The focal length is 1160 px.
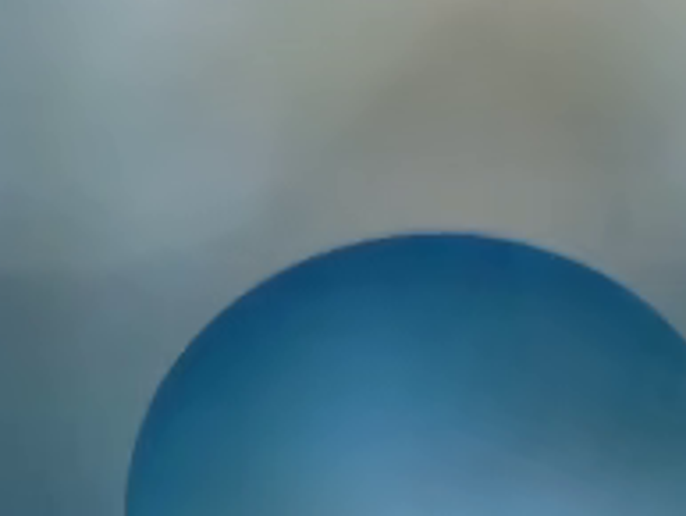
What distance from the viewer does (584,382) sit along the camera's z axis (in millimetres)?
76

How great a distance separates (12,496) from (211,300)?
0.81 inches

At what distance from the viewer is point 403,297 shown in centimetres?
7.5

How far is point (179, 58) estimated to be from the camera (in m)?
0.07

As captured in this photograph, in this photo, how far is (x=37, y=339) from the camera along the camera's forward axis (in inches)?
3.07

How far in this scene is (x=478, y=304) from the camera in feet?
0.25

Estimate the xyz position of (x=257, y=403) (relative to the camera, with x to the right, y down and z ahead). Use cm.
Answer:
(-0.6, 1.0, 7.8)

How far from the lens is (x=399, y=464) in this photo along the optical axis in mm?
78

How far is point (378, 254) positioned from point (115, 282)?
0.02m

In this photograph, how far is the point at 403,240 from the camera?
74 mm

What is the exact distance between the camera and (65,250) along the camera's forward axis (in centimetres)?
7.6

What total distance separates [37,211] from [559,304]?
34mm

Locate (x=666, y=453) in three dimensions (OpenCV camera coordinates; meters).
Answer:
(0.022, 0.013, 0.076)

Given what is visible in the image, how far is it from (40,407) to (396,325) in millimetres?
25

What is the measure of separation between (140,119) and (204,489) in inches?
1.00

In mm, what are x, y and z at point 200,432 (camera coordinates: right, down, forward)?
(-10, 12, 78)

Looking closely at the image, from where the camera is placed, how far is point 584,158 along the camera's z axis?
0.07m
